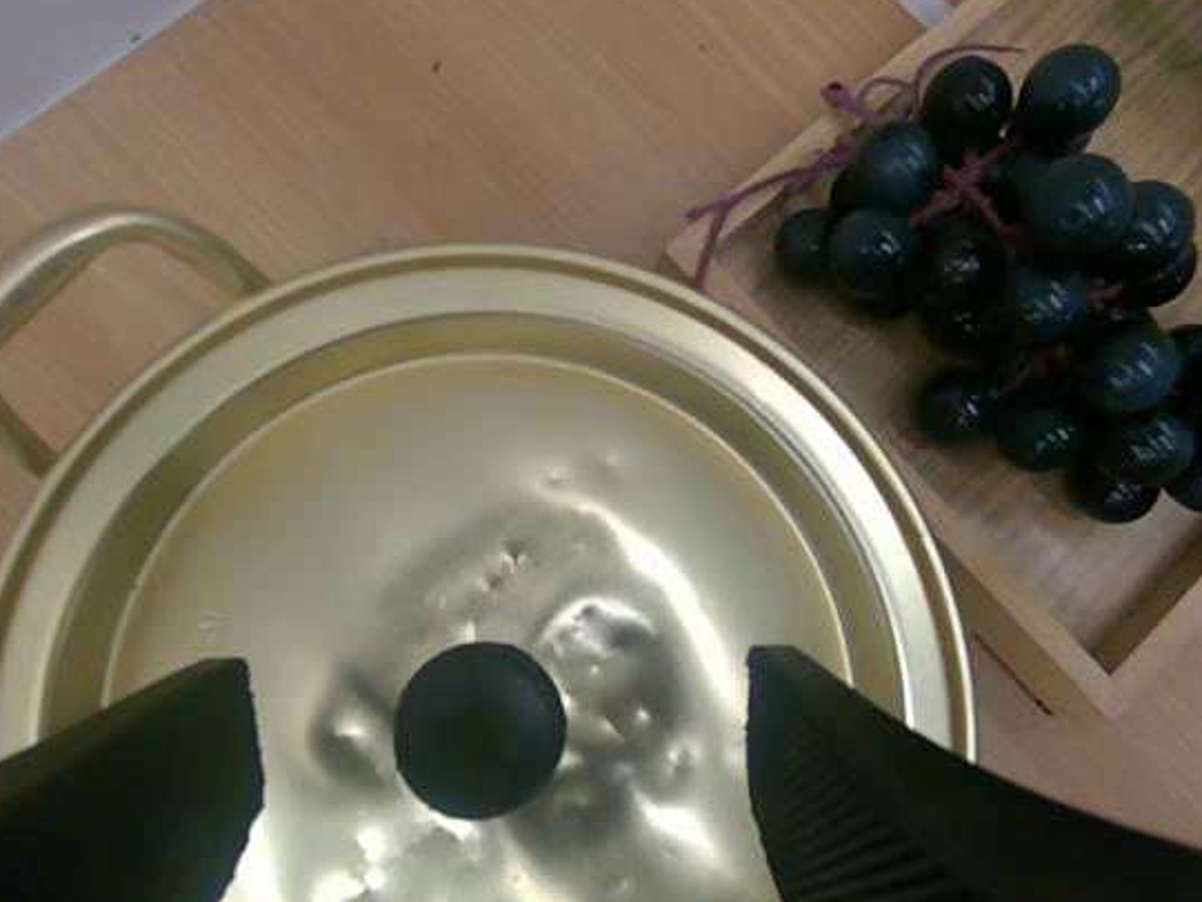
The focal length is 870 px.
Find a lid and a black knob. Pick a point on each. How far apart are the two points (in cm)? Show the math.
Lid: pixel (427, 452), depth ≈ 15.6 cm
Black knob: pixel (483, 723), depth ≈ 12.0 cm
Offset in the image plane ≈ 4.2 cm
Depth offset = 15.6 − 12.0 = 3.6 cm
Total distance = √(offset in the image plane² + depth offset²) = √(4.2² + 3.6²) = 5.5 cm
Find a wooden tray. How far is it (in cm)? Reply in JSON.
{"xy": [1089, 607], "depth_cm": 22.8}
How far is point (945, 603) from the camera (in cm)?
15.5
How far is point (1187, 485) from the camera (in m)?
0.204
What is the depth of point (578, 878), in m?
0.142
